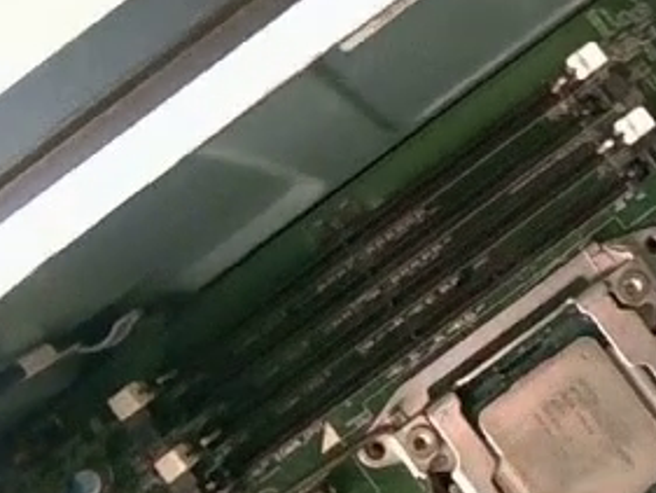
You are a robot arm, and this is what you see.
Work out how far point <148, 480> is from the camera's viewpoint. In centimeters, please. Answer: Approximately 26.9 centimeters
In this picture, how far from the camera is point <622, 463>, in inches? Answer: Approximately 9.3 inches
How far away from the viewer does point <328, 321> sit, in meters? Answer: Approximately 0.257 meters
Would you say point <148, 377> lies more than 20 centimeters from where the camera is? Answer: Yes
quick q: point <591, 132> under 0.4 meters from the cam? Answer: Yes
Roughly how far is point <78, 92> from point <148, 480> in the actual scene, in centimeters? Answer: Approximately 17.9 centimeters
